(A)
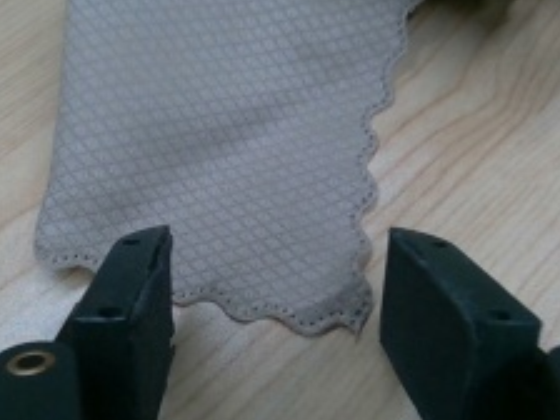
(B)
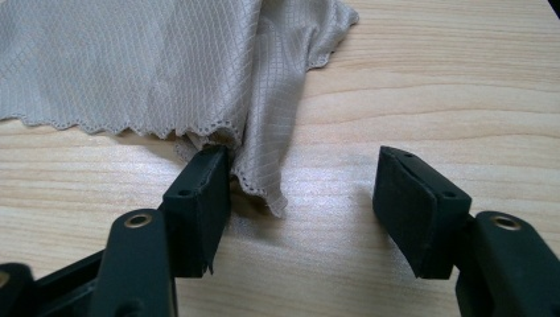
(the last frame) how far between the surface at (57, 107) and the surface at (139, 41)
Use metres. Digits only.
0.047
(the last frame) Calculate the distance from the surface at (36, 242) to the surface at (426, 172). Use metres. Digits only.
0.128
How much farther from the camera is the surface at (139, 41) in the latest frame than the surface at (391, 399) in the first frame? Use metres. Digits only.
0.023
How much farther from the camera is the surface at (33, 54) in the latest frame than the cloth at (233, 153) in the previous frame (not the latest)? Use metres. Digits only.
0.024
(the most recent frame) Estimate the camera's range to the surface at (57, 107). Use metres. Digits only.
0.127
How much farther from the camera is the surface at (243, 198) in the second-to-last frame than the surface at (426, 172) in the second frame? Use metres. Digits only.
0.032
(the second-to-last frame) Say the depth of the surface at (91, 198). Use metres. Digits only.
0.099
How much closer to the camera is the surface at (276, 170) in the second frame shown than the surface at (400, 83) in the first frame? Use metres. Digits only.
0.033
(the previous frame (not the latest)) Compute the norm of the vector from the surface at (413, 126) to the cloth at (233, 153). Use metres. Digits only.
0.048
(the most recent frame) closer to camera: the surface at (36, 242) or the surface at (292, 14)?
surface at (36, 242)
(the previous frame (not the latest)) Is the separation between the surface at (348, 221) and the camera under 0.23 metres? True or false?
true
